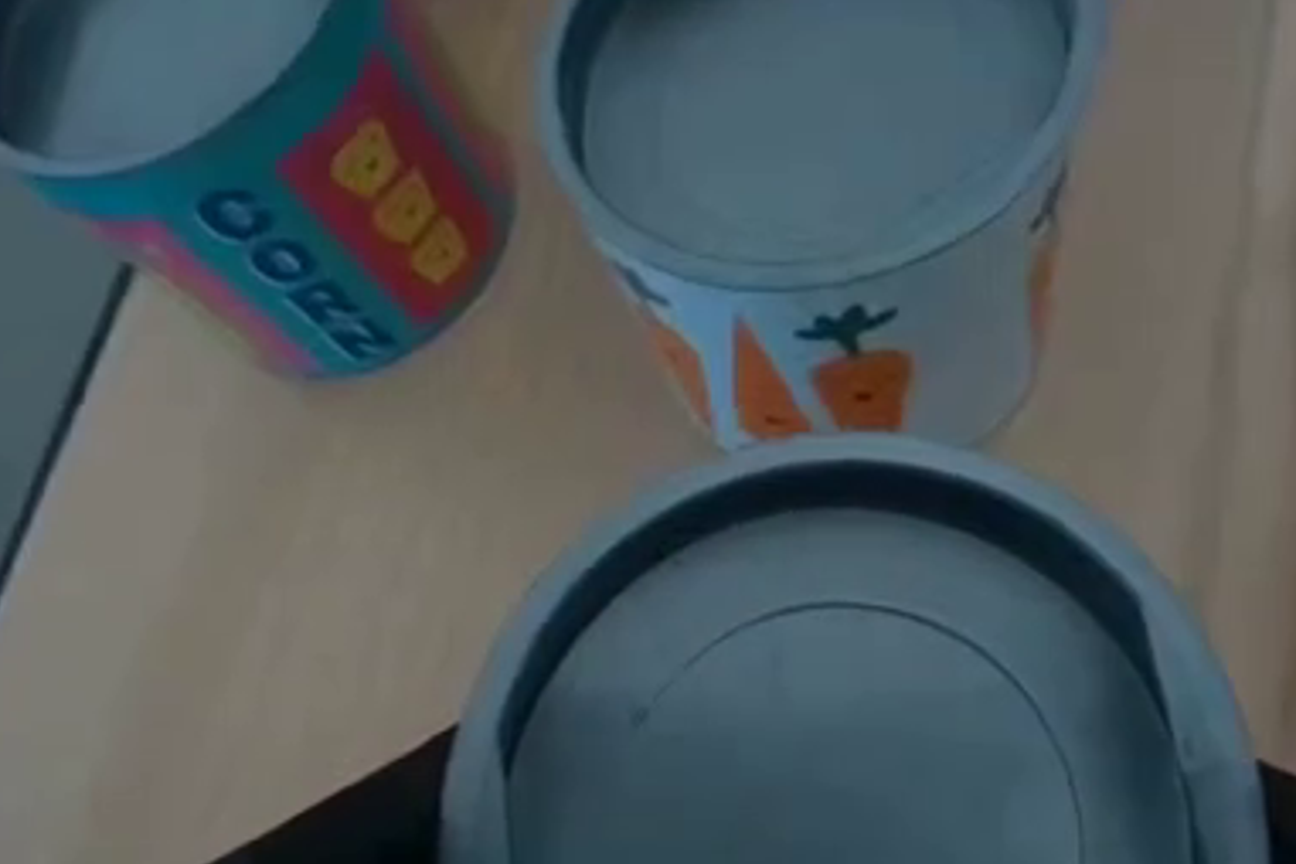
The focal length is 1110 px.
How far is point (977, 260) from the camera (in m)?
0.121
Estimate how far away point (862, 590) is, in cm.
8.9
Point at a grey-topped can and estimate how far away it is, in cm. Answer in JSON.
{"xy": [855, 824], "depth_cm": 8.7}
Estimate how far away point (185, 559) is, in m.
0.187
